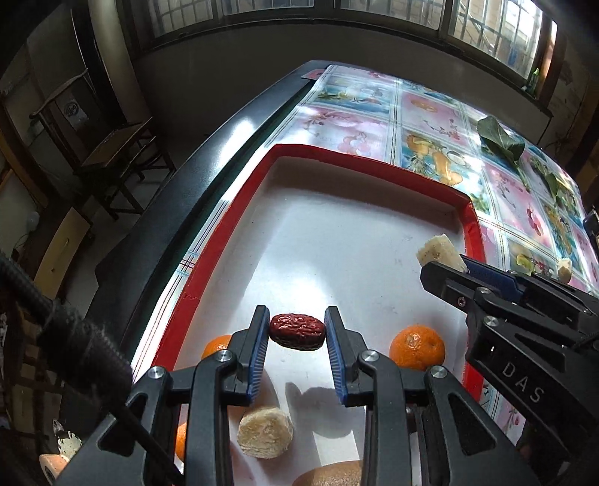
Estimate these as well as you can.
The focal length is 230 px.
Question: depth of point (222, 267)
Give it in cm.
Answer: I'd say 16.7 centimeters.

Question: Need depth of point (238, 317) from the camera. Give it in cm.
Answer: 15.3 centimeters or so.

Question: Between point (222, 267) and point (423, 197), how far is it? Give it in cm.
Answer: About 18.9 centimeters apart.

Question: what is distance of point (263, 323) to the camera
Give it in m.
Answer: About 0.101 meters.

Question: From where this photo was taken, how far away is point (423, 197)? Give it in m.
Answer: 0.193 meters, roughly.

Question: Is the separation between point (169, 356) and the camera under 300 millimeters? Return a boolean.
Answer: true

